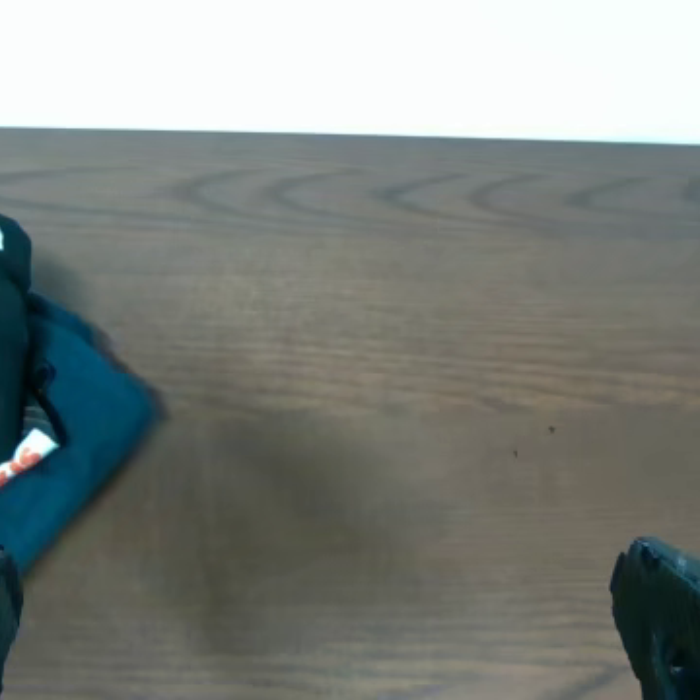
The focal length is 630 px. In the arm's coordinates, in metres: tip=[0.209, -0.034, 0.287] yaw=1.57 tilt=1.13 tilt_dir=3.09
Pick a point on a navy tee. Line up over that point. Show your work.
Navy tee: at (72, 428)
Spot straight below the gripper: below the picture
Offset right in the picture: about -0.115 m
Offset up in the picture: about 0.153 m
Picture right, in the arm's axes = (cos(yaw), sin(yaw)) = (cos(1.57), sin(1.57)) = (0.001, 1.000)
Picture up, in the arm's axes = (-sin(yaw), cos(yaw)) = (-1.000, 0.001)
Move = offset right * picture right + offset up * picture up = -0.115 * (0.001, 1.000) + 0.153 * (-1.000, 0.001) = (-0.153, -0.115) m
New position = tip + move = (0.209, -0.034) + (-0.153, -0.115) = (0.056, -0.149) m
Length of the move = sqrt((-0.153)^2 + (-0.115)^2) = 0.191 m
Lined up to begin with (within 0.02 m)? 0.191 >= 0.02, so no
